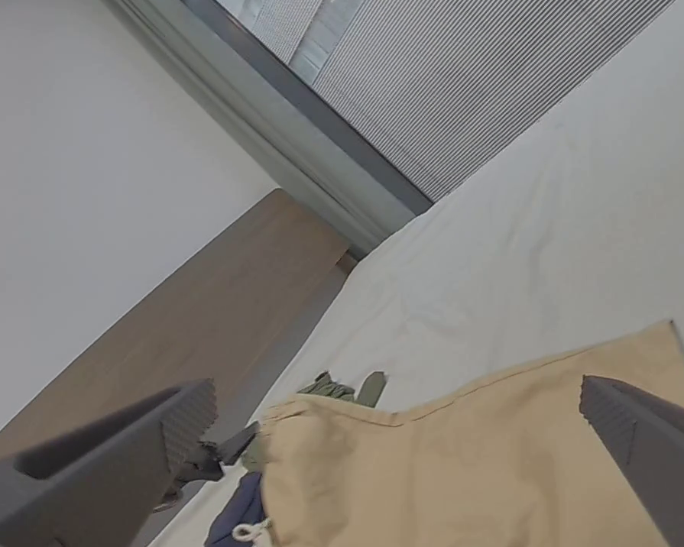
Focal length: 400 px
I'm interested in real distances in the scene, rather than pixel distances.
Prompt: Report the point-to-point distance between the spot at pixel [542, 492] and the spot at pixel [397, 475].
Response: Approximately 16.3 cm.

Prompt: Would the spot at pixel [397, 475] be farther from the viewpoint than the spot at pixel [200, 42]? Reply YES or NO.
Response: NO.

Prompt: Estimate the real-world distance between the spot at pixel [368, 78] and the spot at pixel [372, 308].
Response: Approximately 96.3 cm.

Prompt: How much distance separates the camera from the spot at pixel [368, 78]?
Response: Approximately 142.9 cm.

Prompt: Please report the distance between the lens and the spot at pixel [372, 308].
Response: Approximately 96.2 cm.

